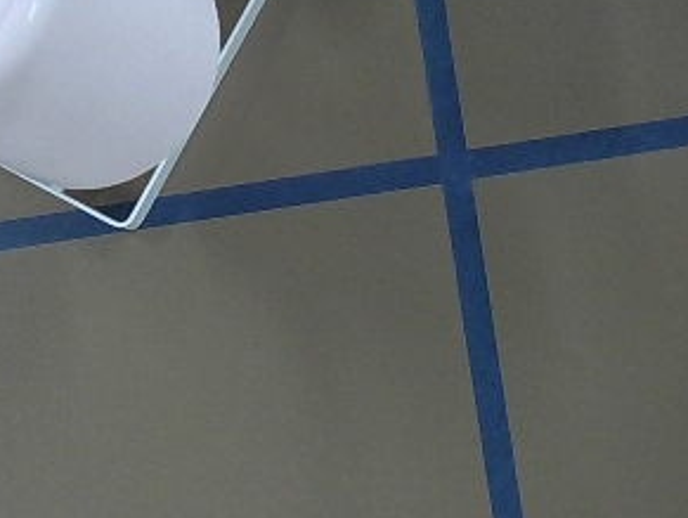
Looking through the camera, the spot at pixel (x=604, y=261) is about 370 mm away.
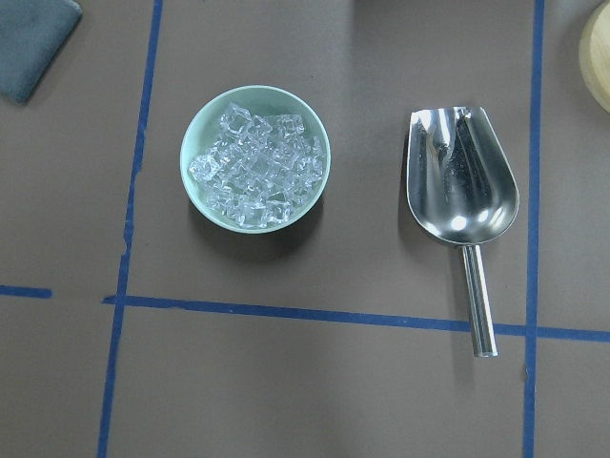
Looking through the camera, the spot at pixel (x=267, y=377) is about 426 mm away.
